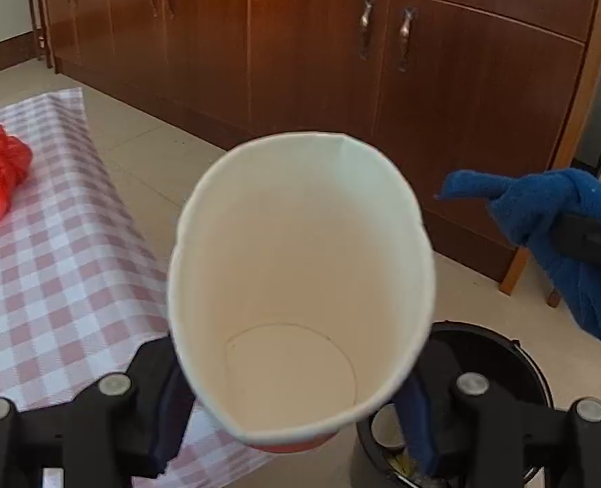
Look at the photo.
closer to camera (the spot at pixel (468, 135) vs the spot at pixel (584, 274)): The spot at pixel (584, 274)
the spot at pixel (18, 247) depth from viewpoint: 26.6 centimeters
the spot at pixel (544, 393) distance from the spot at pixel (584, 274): 36.3 centimeters
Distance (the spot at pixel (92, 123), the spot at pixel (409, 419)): 164.3 centimeters
